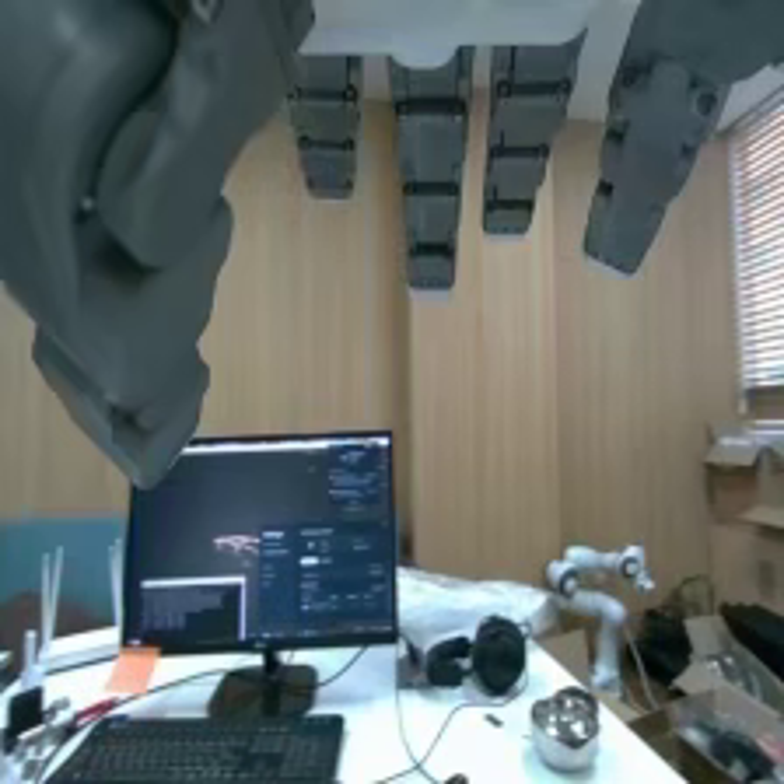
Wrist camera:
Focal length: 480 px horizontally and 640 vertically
Q: Compute the depth of the monitor in camera coordinates.
A. 208.4 centimetres
B. 46.4 centimetres
C. 98.3 centimetres
A: C. 98.3 centimetres
